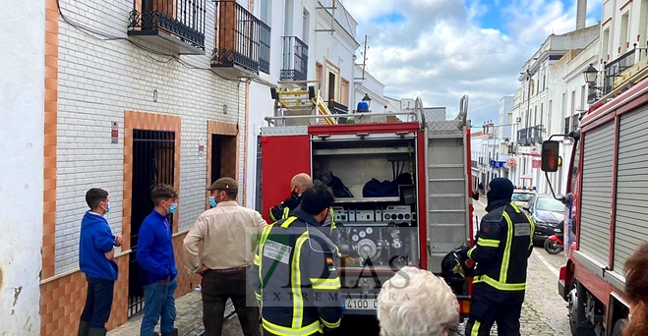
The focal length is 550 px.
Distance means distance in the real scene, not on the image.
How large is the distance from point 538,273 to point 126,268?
7998mm

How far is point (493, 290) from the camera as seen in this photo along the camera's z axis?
187 inches

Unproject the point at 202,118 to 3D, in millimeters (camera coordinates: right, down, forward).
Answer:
(-1944, -791, 8762)

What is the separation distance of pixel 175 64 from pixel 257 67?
2992 millimetres

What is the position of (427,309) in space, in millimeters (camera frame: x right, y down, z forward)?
(403, 555, 2139)

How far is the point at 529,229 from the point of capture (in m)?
4.82

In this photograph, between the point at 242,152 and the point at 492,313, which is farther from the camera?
the point at 242,152

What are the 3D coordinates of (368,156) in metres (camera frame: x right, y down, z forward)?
(0.62, -0.16, 7.67)

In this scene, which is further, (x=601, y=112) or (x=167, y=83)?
(x=167, y=83)

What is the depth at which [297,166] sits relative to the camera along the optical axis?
21.3 feet

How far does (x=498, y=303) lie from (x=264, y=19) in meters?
9.02

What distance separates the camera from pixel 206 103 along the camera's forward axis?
8.89 meters

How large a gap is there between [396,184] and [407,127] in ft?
3.72

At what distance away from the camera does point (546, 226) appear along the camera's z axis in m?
14.5

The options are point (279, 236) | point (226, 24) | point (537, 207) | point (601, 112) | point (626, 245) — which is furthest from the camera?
point (537, 207)

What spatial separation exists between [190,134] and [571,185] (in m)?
5.51

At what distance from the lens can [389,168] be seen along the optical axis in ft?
25.2

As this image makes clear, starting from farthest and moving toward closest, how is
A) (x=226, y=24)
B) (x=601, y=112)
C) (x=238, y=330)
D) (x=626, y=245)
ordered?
(x=226, y=24) > (x=238, y=330) > (x=601, y=112) > (x=626, y=245)

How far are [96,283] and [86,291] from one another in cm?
86

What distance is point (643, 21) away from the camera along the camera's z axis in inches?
658

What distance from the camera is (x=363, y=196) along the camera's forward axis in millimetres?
7165

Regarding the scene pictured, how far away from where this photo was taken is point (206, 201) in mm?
9012

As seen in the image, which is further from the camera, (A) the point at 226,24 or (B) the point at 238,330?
(A) the point at 226,24
